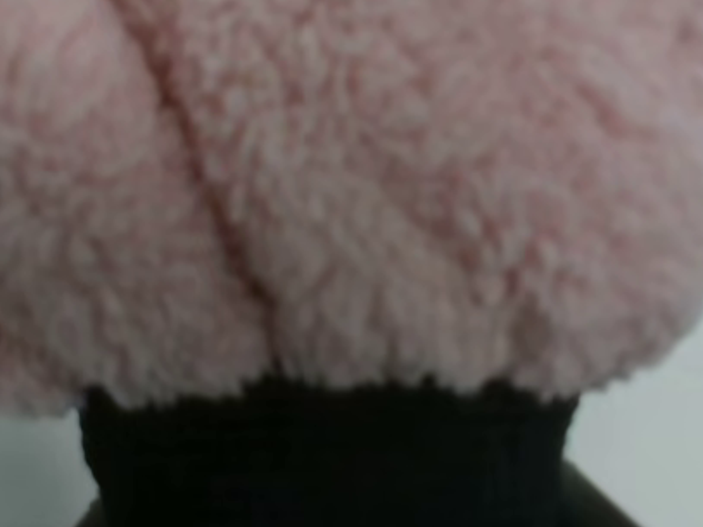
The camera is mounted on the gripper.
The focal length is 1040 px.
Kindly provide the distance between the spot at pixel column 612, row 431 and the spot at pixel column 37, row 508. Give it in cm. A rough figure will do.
Around 13 cm.
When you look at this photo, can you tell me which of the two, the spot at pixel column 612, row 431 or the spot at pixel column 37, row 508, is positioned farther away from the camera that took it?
The spot at pixel column 612, row 431.
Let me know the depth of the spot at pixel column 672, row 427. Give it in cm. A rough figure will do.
Around 25 cm.
